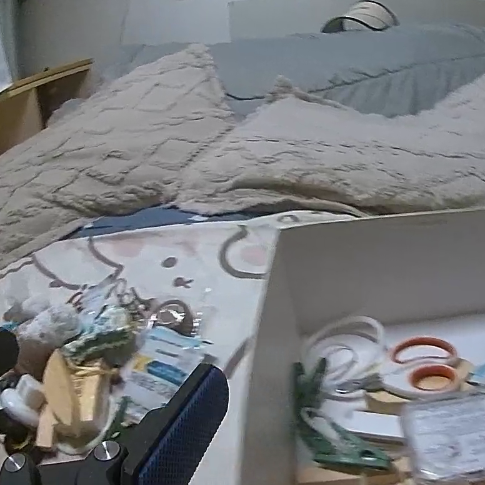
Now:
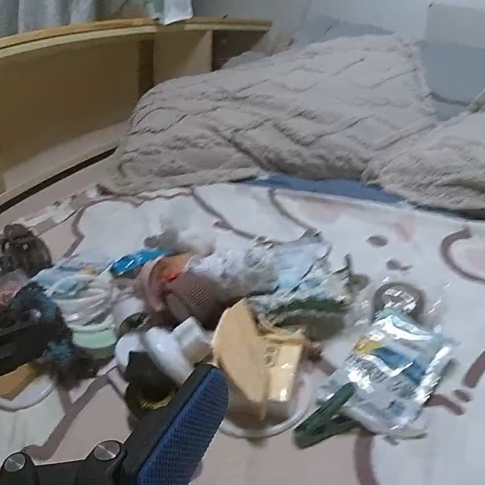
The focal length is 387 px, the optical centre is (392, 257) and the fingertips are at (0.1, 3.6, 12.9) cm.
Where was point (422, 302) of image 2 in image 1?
[189, 312]
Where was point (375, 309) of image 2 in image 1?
[153, 328]
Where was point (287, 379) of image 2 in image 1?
[91, 403]
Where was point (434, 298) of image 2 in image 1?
[196, 307]
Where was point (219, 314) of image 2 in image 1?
[45, 365]
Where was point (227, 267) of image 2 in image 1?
[42, 327]
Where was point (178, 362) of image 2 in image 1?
[25, 410]
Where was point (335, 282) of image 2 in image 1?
[121, 315]
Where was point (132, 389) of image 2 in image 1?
[7, 439]
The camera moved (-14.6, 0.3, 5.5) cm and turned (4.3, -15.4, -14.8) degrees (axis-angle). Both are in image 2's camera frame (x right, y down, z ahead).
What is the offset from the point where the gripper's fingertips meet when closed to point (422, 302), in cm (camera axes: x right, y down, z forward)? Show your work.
Same point in image 1: (189, 312)
Lens distortion: too large to triangulate
Depth by eye: about 33.1 cm
Right of the camera = (x - centre x) * depth / focal length = (422 - 392) * 33.1 / 387 = 2.6 cm
Down from the camera = (y - centre y) * depth / focal length = (302 - 257) * 33.1 / 387 = 3.8 cm
Offset = (right, down, depth) - fingertips = (2.6, 3.8, 33.1) - (0.1, 3.6, 12.9) = (2.5, 0.2, 20.2) cm
Is that point where the fingertips would close? no
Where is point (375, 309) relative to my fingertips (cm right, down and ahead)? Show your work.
Same point in image 1: (153, 328)
Lens distortion: too large to triangulate
Depth by eye: about 32.0 cm
Right of the camera = (x - centre x) * depth / focal length = (375 - 392) * 32.0 / 387 = -1.4 cm
Down from the camera = (y - centre y) * depth / focal length = (309 - 257) * 32.0 / 387 = 4.3 cm
Offset = (right, down, depth) - fingertips = (-1.4, 4.3, 32.0) - (0.1, 3.6, 12.9) = (-1.5, 0.7, 19.1) cm
Is that point where the fingertips would close? no
